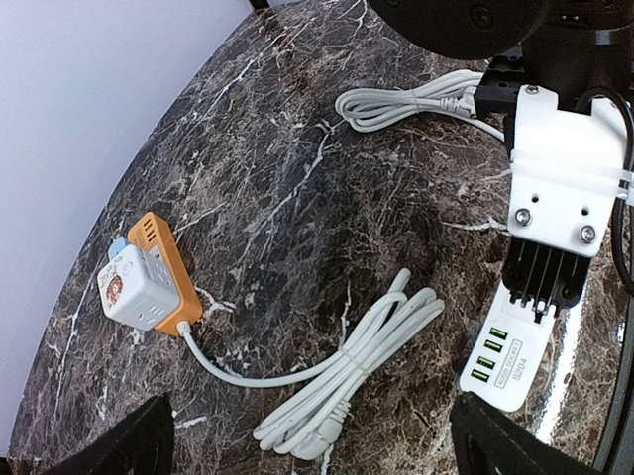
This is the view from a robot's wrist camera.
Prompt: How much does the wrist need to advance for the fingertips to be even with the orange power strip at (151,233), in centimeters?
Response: I'd say 28.5 cm.

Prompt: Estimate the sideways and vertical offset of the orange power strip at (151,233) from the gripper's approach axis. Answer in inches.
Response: It's 7.6 in left and 2.4 in down.

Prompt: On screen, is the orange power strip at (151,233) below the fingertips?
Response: No.

